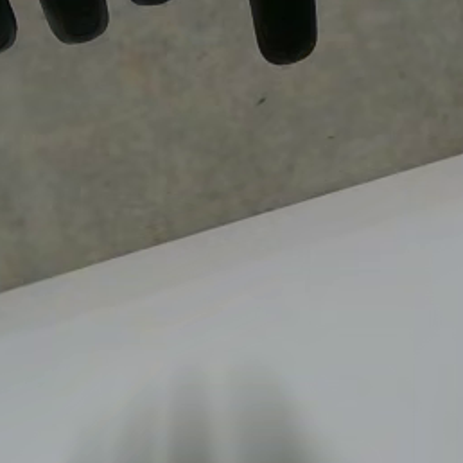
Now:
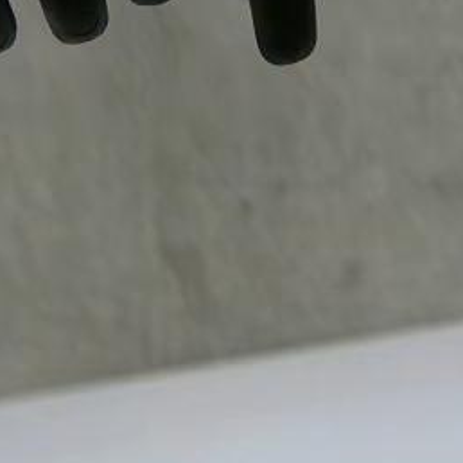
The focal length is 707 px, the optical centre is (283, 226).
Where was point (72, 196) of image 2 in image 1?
out of view
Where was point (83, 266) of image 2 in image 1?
[413, 46]
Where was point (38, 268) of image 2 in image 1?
[373, 54]
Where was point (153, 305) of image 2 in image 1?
out of view
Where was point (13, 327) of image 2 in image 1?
[359, 115]
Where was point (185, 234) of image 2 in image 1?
out of view
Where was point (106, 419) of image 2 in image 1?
out of view
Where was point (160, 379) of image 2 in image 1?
out of view
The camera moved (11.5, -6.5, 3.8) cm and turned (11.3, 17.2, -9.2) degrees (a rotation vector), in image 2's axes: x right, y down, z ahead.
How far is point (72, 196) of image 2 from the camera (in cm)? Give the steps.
In image 1: out of view, so can't triangulate
Estimated depth: about 62.7 cm
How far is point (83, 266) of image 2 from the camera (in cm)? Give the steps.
In image 1: (413, 46)
Lens distortion: small
Corrected for the turn = (413, 46) rotated by (-11.3, -17.2, 9.2) degrees = (214, 196)
Disparity in x = 214 - 83 = 131 px
Pixels from centre = 214 - 283 = -69 px
Depth = (focal length * move right - pixels from centre * move ahead) / disparity = (707 * 11.5 - (-69) * 3.8) / 131 = (8130.5 - (-262.2)) / 131 = 8392.7 / 131 = 64.1 cm
